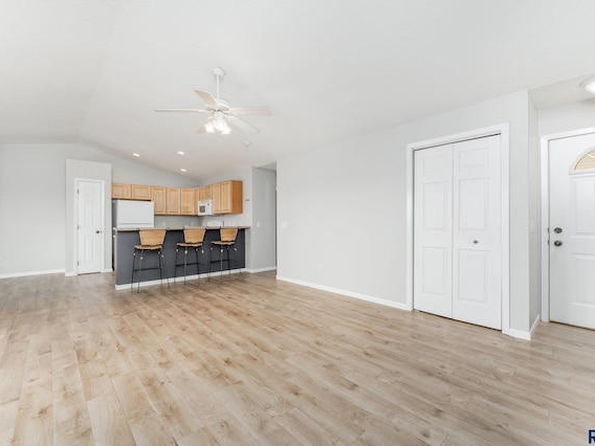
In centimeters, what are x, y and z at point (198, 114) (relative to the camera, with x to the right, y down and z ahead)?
(-167, -182, 446)

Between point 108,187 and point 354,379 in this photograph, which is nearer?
point 354,379

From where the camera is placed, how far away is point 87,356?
2.40 metres

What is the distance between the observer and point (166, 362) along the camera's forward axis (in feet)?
7.52

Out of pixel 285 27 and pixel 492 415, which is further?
pixel 285 27

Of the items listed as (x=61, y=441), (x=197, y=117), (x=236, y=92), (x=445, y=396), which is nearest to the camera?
(x=61, y=441)

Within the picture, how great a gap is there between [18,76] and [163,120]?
182cm

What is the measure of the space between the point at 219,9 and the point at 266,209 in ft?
15.5

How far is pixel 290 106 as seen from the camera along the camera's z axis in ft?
12.1

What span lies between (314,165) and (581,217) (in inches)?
143

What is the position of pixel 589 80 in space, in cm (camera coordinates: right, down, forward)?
(273, -134, 245)

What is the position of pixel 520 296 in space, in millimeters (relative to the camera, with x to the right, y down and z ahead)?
(2318, 769, 2731)

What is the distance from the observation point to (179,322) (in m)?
3.21

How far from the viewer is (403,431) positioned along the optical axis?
150cm

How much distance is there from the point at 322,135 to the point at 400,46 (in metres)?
2.05

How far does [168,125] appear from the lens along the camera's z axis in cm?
496

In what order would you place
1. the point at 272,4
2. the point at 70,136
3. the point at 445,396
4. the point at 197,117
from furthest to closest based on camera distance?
the point at 70,136, the point at 197,117, the point at 272,4, the point at 445,396

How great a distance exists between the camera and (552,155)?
312 cm

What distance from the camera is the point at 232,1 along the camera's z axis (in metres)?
2.17

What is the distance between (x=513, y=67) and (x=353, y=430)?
3.23 meters

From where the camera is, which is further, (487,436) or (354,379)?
(354,379)

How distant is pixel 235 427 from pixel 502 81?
369 cm

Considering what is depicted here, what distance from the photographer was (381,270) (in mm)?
3883
